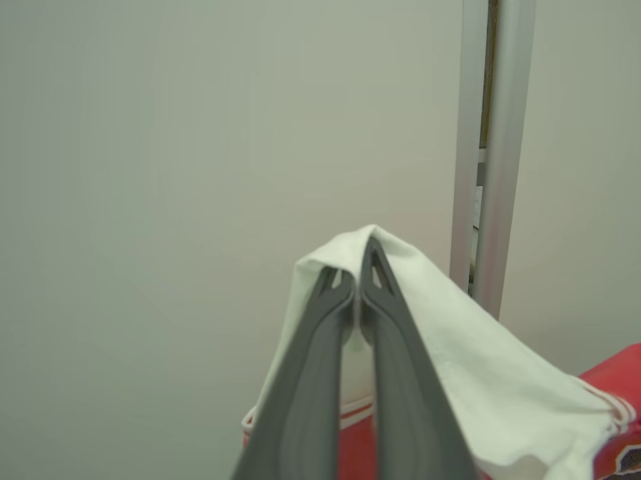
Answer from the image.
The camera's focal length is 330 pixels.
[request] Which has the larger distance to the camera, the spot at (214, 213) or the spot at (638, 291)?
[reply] the spot at (638, 291)
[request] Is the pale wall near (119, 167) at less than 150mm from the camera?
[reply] no
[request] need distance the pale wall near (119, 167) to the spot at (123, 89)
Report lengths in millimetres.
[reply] 81mm
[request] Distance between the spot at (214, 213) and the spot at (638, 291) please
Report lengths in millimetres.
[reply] 622mm
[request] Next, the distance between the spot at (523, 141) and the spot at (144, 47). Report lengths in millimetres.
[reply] 442mm
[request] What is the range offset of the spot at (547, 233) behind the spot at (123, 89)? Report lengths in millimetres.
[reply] 72mm
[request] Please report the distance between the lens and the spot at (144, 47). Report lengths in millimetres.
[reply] 334mm
